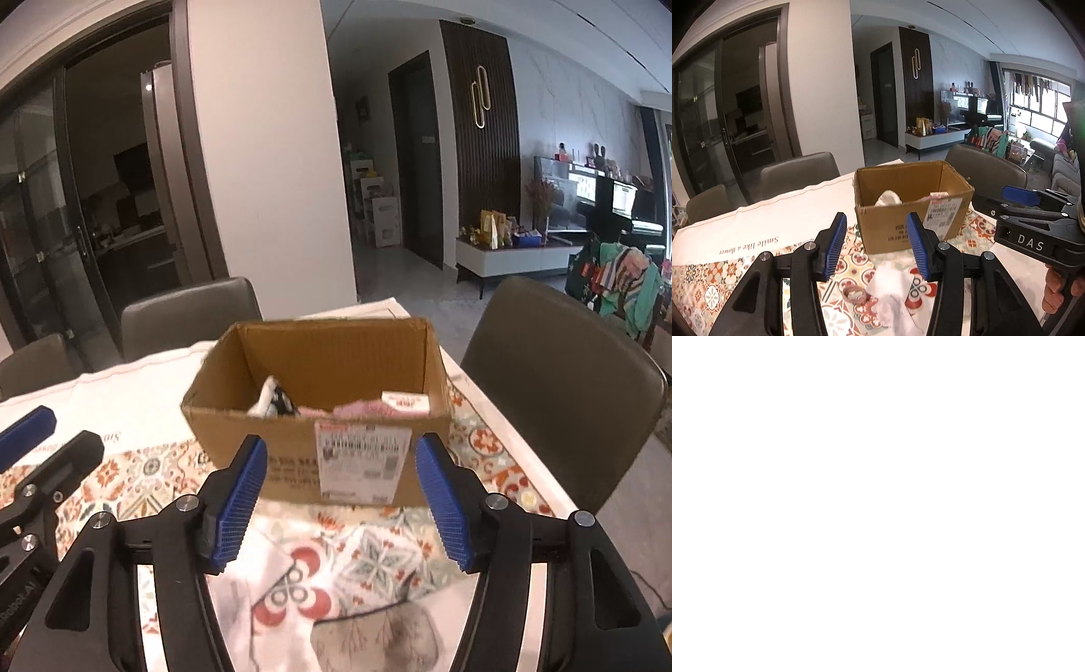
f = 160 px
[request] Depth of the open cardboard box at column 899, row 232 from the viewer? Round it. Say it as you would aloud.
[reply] Twelve inches
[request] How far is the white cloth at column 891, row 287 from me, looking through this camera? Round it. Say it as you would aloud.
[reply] Ten inches
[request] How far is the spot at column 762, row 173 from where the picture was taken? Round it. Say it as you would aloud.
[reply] Twenty-two inches
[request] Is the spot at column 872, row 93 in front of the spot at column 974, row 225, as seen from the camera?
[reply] No
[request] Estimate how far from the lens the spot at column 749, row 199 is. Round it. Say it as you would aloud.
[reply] Fifty inches
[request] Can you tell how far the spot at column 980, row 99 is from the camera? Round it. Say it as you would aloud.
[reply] One hundred fifteen inches
